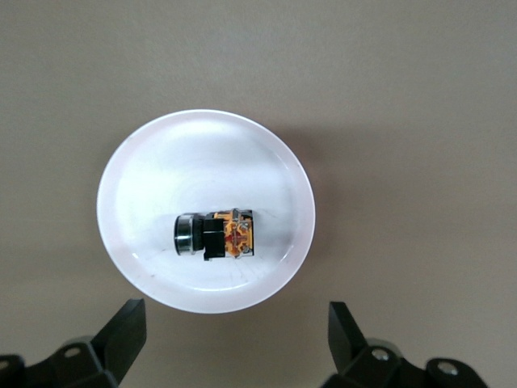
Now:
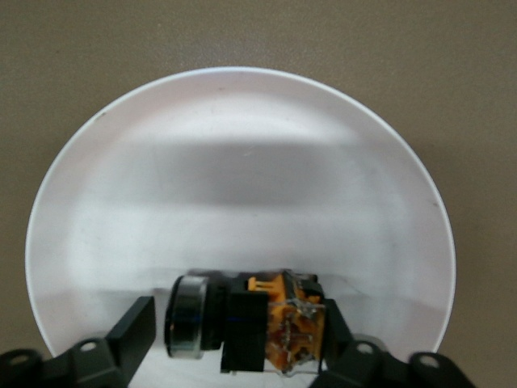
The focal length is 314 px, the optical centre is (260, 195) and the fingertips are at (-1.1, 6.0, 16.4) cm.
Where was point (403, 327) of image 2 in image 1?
[298, 233]
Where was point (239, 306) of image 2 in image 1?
[209, 225]
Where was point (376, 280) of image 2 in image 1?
[282, 209]
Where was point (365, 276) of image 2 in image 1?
[276, 207]
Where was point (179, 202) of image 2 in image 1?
[173, 177]
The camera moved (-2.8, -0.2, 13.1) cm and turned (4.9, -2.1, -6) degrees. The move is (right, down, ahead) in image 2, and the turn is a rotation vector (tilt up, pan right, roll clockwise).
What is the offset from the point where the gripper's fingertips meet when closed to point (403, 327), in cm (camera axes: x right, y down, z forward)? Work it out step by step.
Match in image 1: (298, 233)
Lens distortion: small
With the camera's turn undone = (298, 233) rotated by (-4.9, 2.1, 6) degrees = (305, 265)
Disparity in x = 305 − 403 = -98 px
Pixels from centre = 305 − 260 = 45 px
Depth = (focal length × move right − pixels from centre × move ahead) / disparity = (314 × (-2.8) − 45 × 13.1) / (-98) = (-879.2 − 589.5) / (-98) = -1468.7 / (-98) = 15.0 cm
Right of the camera = (x − centre x) × depth / focal length = (403 − 260) × 15.0 / 314 = 6.8 cm
Down from the camera = (y − centre y) × depth / focal length = (327 − 195) × 15.0 / 314 = 6.3 cm
Offset = (right, down, depth) − fingertips = (6.8, 6.3, 15.0) − (-1.1, 6.0, 16.4) = (7.9, 0.3, -1.4) cm
Between the fingers? no
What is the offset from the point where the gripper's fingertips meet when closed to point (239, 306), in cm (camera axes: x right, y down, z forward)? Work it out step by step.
Match in image 1: (209, 225)
Lens distortion: small
With the camera's turn undone = (209, 225) rotated by (-4.9, 2.1, 6) degrees = (216, 247)
Disparity in y = 247 − 306 = -59 px
Pixels from centre = 247 − 195 = 52 px
Depth = (focal length × move down − pixels from centre × move ahead) / disparity = (314 × (-0.2) − 52 × 13.1) / (-59) = (-62.8 − 681.2) / (-59) = -744 / (-59) = 12.6 cm
Right of the camera = (x − centre x) × depth / focal length = (239 − 260) × 12.6 / 314 = -0.8 cm
Down from the camera = (y − centre y) × depth / focal length = (306 − 195) × 12.6 / 314 = 4.5 cm
Offset = (right, down, depth) − fingertips = (-0.8, 4.5, 12.6) − (-1.1, 6.0, 16.4) = (0.3, -1.5, -3.8) cm
Between the fingers? no
